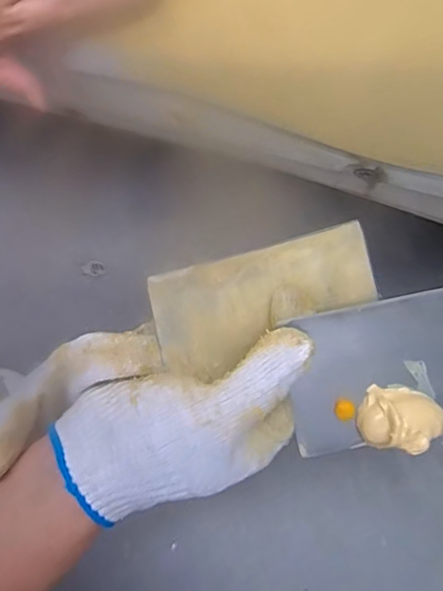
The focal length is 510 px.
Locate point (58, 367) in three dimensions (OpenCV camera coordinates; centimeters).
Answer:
(-9.9, 4.0, 30.5)

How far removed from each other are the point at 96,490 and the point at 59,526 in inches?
1.00

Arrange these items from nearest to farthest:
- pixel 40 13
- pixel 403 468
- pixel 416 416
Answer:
pixel 40 13
pixel 416 416
pixel 403 468

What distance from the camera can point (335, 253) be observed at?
305 millimetres

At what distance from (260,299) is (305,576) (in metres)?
0.42

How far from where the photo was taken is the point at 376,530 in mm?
631

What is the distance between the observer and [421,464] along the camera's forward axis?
25.91 inches

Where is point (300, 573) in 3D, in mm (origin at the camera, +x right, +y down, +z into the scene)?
(75, 277, 595)

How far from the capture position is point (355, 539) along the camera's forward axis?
0.62m

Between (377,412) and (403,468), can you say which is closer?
(377,412)

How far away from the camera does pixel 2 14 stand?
23.9 cm

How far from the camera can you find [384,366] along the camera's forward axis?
0.29 metres

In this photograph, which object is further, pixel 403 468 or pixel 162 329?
pixel 403 468

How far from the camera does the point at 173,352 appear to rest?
279 mm

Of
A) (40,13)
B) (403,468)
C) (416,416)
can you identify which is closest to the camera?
(40,13)

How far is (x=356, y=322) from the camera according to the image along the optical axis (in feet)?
0.93

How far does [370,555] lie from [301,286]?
0.44 m

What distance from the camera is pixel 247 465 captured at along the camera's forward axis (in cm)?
27.5

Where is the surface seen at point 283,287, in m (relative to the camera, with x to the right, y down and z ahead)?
(0.033, -0.008, 0.295)

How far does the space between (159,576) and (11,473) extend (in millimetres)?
361

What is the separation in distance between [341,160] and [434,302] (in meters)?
0.11

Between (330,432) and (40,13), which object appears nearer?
(40,13)

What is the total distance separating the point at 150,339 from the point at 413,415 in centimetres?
13.9
